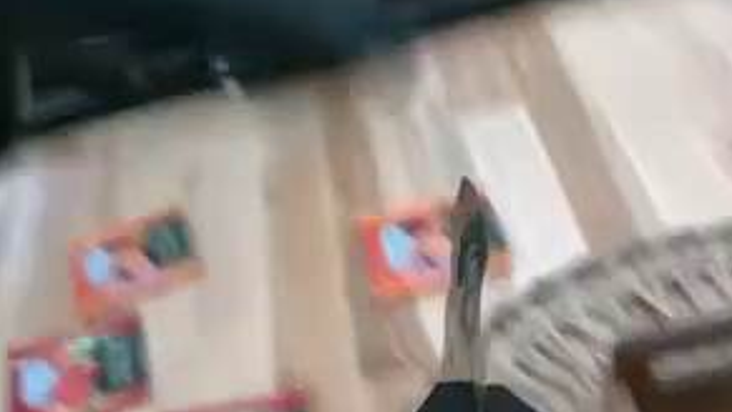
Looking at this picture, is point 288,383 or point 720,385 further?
point 288,383

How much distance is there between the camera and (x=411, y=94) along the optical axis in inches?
22.20

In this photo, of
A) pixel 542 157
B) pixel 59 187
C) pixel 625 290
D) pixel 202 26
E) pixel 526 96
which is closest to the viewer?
pixel 202 26

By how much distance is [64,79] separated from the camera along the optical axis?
615 millimetres

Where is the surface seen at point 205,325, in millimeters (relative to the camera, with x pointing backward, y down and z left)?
(-453, 67, 89)

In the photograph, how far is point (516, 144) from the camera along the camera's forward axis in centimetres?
50.3

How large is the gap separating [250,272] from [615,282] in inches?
8.03

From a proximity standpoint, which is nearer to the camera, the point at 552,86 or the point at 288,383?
the point at 288,383

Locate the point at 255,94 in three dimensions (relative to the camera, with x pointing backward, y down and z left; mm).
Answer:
(-605, -80, 80)

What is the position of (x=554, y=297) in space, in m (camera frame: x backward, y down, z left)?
(-0.409, 0.047, -0.096)

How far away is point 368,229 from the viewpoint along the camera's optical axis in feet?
1.565

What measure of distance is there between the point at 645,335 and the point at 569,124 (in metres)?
0.226

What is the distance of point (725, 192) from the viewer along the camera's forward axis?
1.437 feet

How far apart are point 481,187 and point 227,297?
0.161 metres

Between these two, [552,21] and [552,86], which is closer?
[552,86]

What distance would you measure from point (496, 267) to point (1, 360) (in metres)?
0.286

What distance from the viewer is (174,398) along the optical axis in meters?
0.422

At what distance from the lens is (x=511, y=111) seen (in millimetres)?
528

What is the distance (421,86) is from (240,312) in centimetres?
21.0

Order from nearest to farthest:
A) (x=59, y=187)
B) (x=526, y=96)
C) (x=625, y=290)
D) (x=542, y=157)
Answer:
(x=625, y=290) < (x=542, y=157) < (x=526, y=96) < (x=59, y=187)

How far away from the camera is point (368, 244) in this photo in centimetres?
46.8

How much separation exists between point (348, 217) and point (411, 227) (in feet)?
0.139

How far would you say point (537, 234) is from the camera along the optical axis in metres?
0.446
